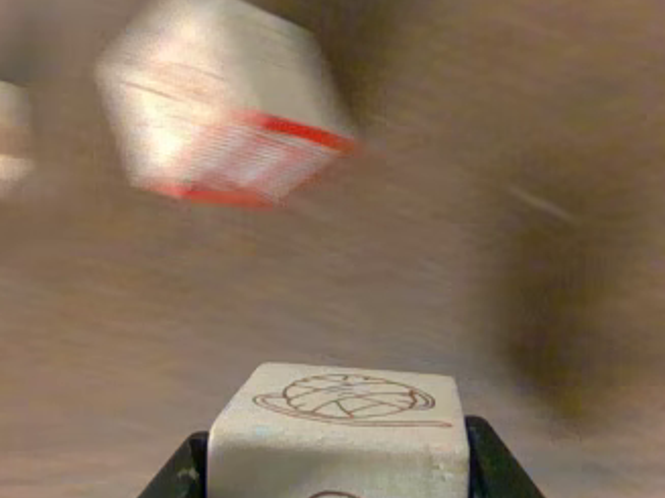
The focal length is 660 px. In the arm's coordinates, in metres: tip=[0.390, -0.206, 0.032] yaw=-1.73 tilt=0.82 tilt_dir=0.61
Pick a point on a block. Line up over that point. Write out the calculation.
Block: pixel (336, 442)
Where the gripper would land: (316, 466)
Gap right in the picture ≈ 0.012 m
Gap up in the picture ≈ 0.007 m
Picture right, in the arm's axes = (cos(yaw), sin(yaw)) = (cos(-1.73), sin(-1.73)) = (-0.159, -0.987)
Picture up, in the arm's axes = (-sin(yaw), cos(yaw)) = (0.987, -0.159)
Move = gap right × picture right + gap up × picture up = 0.012 × (-0.159, -0.987) + 0.007 × (0.987, -0.159) = (0.005, -0.013) m
Target = tip + move = (0.390, -0.206) + (0.005, -0.013) = (0.395, -0.219) m
Distance to move = √(0.005² + (-0.013)²) = 0.014 m
Lined up already (within 0.02 m)? 0.014 < 0.02, so yes
